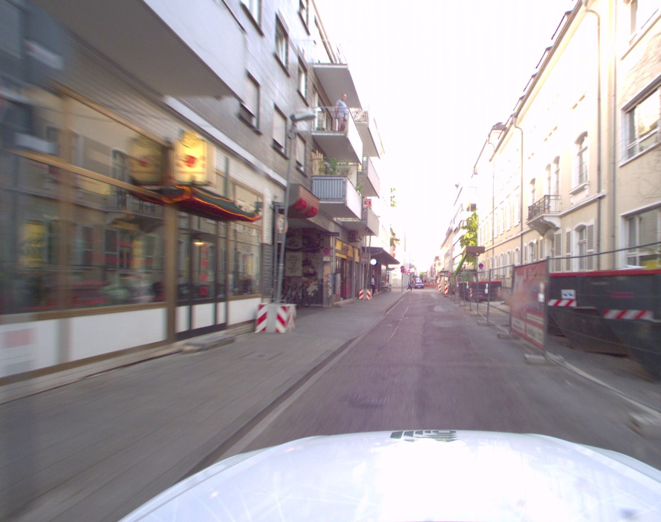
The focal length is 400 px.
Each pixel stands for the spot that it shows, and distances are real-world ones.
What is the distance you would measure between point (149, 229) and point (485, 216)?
40.3 metres

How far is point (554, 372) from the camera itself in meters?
5.94

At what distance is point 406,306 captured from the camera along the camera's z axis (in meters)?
23.1

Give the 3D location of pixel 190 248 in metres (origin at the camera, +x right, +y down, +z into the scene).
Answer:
(-2.62, -0.23, 8.71)

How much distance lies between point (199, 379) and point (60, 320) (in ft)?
5.85

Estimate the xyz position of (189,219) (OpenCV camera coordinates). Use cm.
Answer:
(-262, -78, 869)

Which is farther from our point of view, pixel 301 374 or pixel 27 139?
pixel 301 374

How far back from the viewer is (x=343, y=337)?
34.2 ft

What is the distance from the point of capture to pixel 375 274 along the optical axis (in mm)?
38444

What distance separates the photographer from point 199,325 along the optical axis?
9.06m

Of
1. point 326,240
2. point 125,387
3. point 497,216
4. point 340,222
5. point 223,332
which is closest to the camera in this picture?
point 125,387

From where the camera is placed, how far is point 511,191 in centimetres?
3017

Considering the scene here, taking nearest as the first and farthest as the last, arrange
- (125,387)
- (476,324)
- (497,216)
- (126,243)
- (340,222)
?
1. (125,387)
2. (126,243)
3. (476,324)
4. (340,222)
5. (497,216)

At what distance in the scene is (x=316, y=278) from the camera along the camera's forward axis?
21209mm

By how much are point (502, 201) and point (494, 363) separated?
30.3 meters

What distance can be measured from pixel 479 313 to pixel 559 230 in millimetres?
6578

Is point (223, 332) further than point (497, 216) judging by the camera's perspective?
No

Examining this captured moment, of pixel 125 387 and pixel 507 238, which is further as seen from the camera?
pixel 507 238

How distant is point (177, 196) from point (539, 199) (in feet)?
69.6

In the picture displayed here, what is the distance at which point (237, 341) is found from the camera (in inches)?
377

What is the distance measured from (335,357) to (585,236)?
1387 centimetres

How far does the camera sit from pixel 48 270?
6110 millimetres

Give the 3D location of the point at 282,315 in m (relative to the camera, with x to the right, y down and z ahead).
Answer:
(-1.19, 1.48, 11.36)
